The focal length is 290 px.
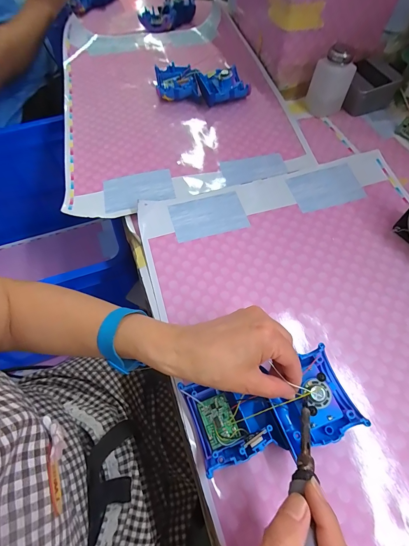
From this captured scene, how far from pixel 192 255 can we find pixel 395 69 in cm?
59.4

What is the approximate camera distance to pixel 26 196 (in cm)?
89.1

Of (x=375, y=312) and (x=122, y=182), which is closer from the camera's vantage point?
(x=375, y=312)

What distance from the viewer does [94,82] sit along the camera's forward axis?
1.974 feet

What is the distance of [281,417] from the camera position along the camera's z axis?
0.951 ft

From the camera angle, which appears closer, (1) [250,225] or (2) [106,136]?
(1) [250,225]

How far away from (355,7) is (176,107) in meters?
0.339

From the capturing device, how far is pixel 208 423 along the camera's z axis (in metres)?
0.282

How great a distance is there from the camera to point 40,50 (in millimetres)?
751

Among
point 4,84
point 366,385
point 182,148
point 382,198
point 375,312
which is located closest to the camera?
point 366,385

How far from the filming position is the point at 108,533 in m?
0.320

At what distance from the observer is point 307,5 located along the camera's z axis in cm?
45.0

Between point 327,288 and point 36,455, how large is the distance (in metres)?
0.342

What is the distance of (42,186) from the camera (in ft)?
2.831

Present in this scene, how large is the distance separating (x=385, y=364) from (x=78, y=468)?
36.1 centimetres

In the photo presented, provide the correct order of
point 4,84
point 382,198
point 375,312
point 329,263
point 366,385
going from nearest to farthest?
point 366,385
point 375,312
point 329,263
point 382,198
point 4,84

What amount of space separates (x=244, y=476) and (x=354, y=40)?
70.9cm

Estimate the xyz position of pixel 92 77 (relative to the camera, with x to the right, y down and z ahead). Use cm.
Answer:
(-23.7, -41.5, 60.8)

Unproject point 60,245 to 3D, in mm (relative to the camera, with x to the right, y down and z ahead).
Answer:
(-483, -94, 963)

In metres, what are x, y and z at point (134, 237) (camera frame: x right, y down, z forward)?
(-0.102, -0.052, 0.419)

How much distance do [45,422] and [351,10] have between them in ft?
2.337

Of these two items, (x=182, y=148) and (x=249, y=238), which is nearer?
(x=249, y=238)

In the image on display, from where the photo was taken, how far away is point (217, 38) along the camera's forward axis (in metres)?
0.695
